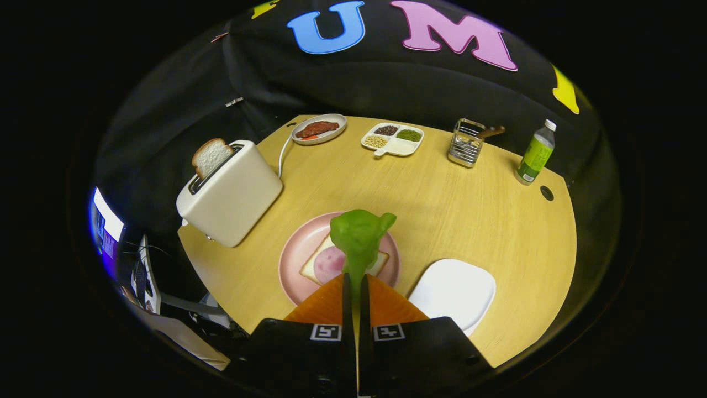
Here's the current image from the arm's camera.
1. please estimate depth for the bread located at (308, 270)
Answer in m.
About 0.268 meters.
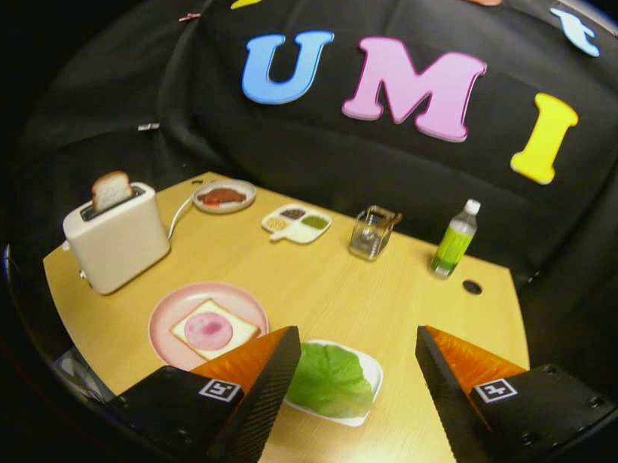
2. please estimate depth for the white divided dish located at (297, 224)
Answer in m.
About 0.646 meters.
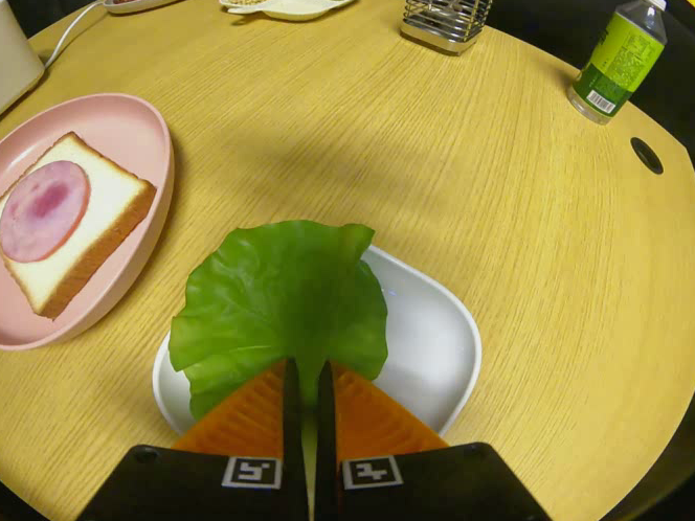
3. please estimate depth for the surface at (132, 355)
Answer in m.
About 0.157 meters.
